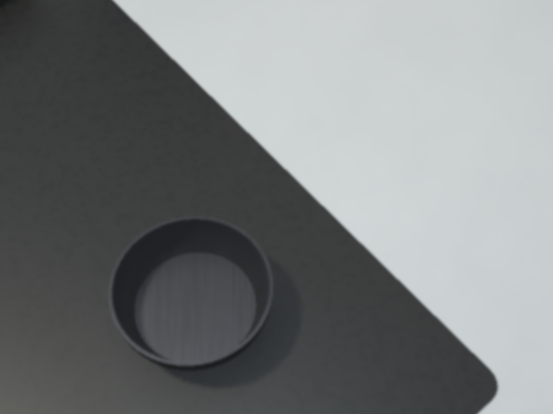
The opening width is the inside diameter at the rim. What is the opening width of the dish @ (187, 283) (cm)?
6.2 cm

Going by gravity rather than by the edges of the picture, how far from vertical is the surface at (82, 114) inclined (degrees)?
90°

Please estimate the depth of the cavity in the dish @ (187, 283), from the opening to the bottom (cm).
1.9 cm

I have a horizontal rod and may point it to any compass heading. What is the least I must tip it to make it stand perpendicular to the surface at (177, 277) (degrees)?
90°

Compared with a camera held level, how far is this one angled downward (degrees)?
59°

